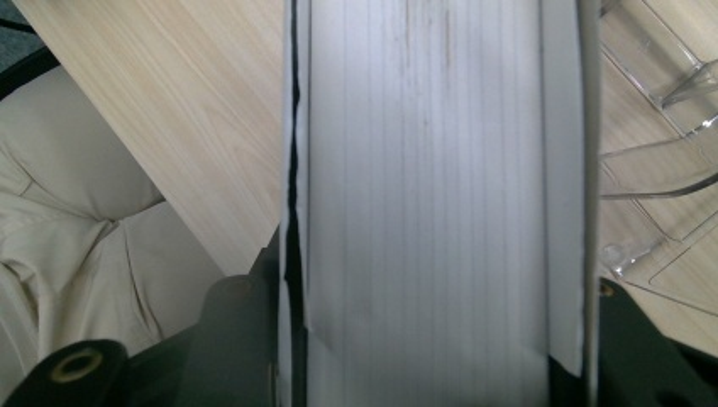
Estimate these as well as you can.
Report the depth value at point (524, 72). 61 mm
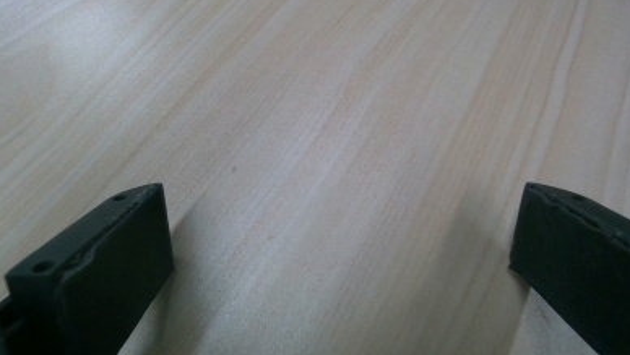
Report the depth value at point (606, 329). 62 mm
